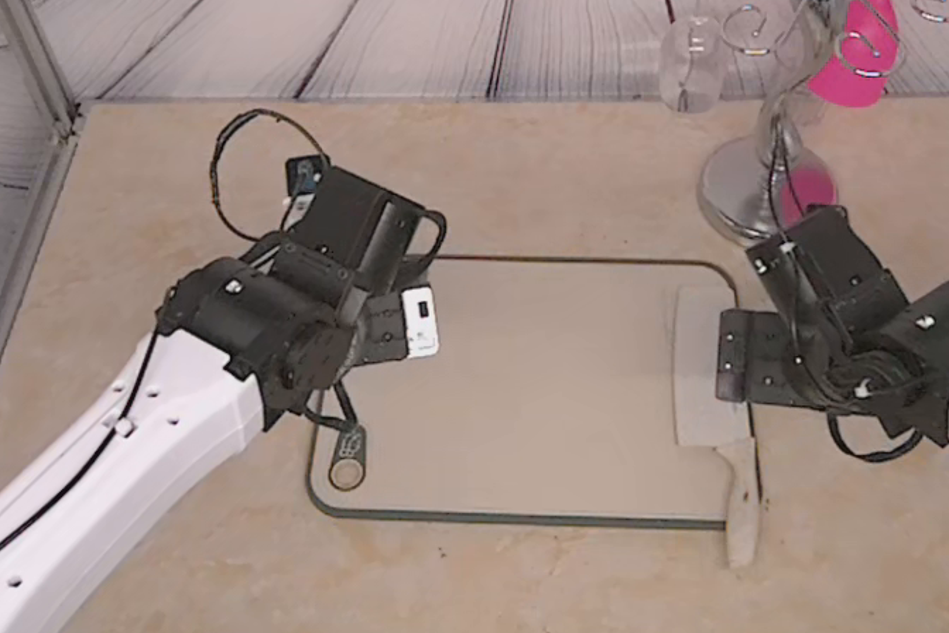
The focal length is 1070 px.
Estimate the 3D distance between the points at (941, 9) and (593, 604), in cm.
58.0
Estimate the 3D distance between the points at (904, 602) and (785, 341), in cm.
28.5
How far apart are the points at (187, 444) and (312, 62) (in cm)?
78.5
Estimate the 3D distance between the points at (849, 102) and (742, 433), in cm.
36.3
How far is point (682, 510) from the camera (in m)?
0.908
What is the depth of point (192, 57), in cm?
123.1
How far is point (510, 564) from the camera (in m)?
0.895
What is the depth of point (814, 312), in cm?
65.5
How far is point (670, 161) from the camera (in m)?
1.172
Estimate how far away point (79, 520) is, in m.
0.459
